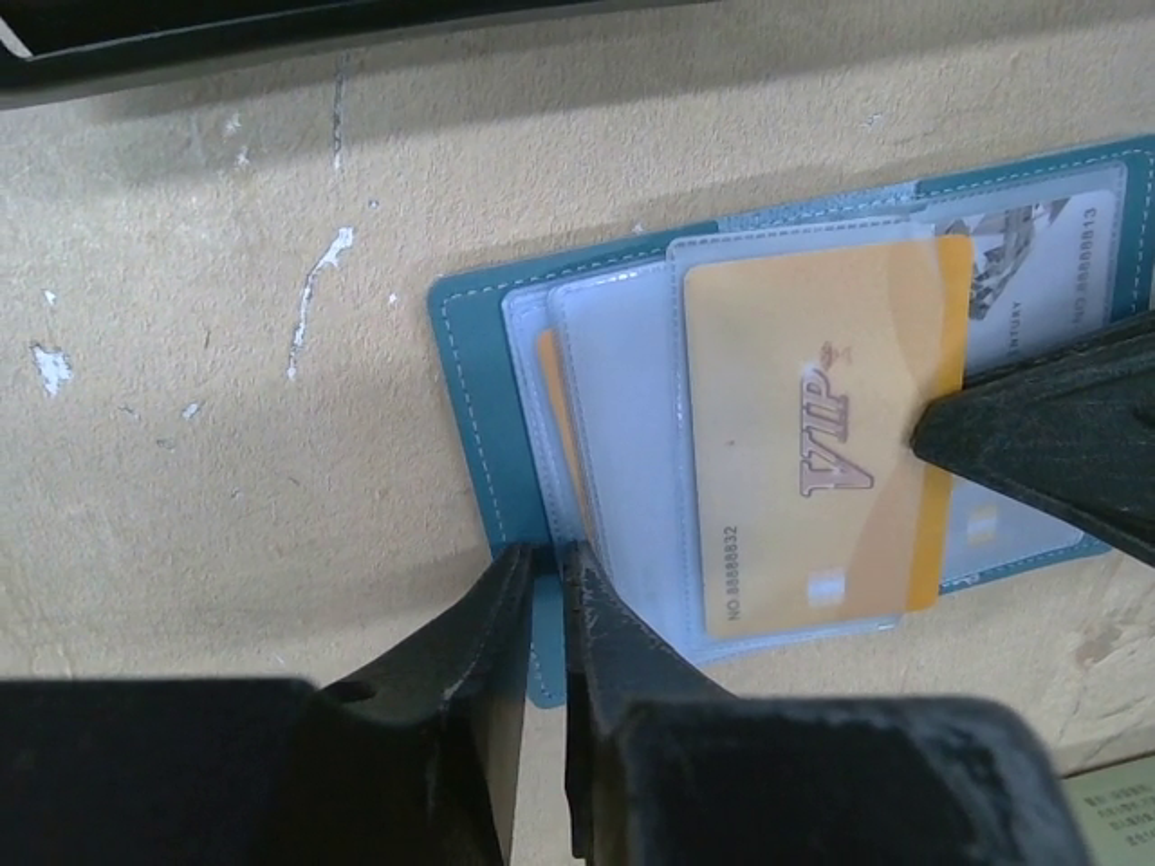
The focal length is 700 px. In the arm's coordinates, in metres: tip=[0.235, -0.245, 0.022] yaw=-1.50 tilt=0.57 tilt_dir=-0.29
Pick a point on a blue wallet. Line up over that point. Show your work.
Blue wallet: pixel (473, 406)
Spot straight below the gripper: (546, 553)
Gap right in the picture ~ -0.014 m
Gap up in the picture ~ 0.032 m
Picture right, in the arm's axes = (cos(yaw), sin(yaw)) = (cos(-1.50), sin(-1.50)) = (0.071, -0.997)
Picture up, in the arm's axes = (-sin(yaw), cos(yaw)) = (0.997, 0.071)
Move = gap right * picture right + gap up * picture up = -0.014 * (0.071, -0.997) + 0.032 * (0.997, 0.071) = (0.031, 0.016) m
Target = tip + move = (0.235, -0.245) + (0.031, 0.016) = (0.266, -0.229) m
Length of the move = sqrt(0.031**2 + 0.016**2) = 0.035 m
Lined up to begin with (within 0.02 m)? 0.035 >= 0.02, so no
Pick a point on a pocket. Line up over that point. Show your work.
Pocket: pixel (1044, 224)
Spot straight below the gripper: (546, 553)
Gap right in the picture ~ 0.112 m
Gap up in the picture ~ 0.067 m
Picture right, in the arm's axes = (cos(yaw), sin(yaw)) = (cos(-1.50), sin(-1.50)) = (0.071, -0.997)
Picture up, in the arm's axes = (-sin(yaw), cos(yaw)) = (0.997, 0.071)
Move = gap right * picture right + gap up * picture up = 0.112 * (0.071, -0.997) + 0.067 * (0.997, 0.071) = (0.075, -0.107) m
Target = tip + move = (0.235, -0.245) + (0.075, -0.107) = (0.310, -0.352) m
Length of the move = sqrt(0.075**2 + (-0.107)**2) = 0.131 m
Lined up to begin with (within 0.02 m)? 0.131 >= 0.02, so no
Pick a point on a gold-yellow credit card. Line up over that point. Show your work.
Gold-yellow credit card: pixel (813, 453)
Spot straight below the gripper: (546, 553)
Gap right in the picture ~ 0.054 m
Gap up in the picture ~ 0.022 m
Picture right, in the arm's axes = (cos(yaw), sin(yaw)) = (cos(-1.50), sin(-1.50)) = (0.071, -0.997)
Picture up, in the arm's axes = (-sin(yaw), cos(yaw)) = (0.997, 0.071)
Move = gap right * picture right + gap up * picture up = 0.054 * (0.071, -0.997) + 0.022 * (0.997, 0.071) = (0.026, -0.052) m
Target = tip + move = (0.235, -0.245) + (0.026, -0.052) = (0.261, -0.297) m
Length of the move = sqrt(0.026**2 + (-0.052)**2) = 0.058 m
Lined up to begin with (within 0.02 m)? 0.058 >= 0.02, so no
